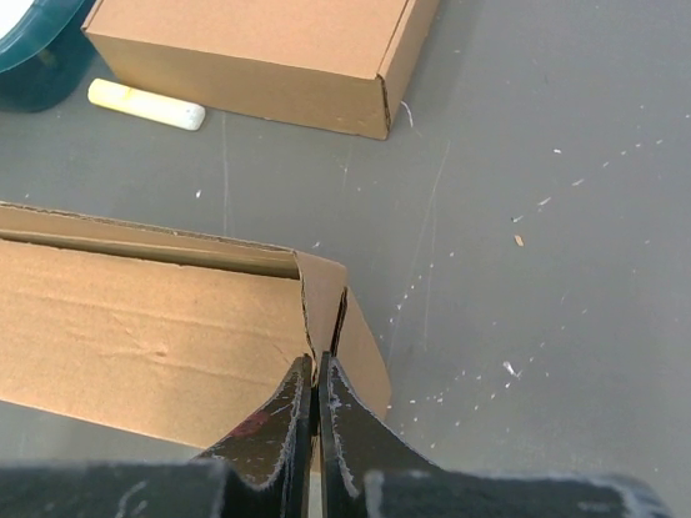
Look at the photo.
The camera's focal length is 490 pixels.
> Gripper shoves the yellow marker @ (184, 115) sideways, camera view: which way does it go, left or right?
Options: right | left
left
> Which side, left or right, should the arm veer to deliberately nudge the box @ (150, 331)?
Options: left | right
left
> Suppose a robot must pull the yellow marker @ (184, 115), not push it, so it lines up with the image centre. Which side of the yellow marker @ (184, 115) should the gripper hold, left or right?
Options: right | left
right
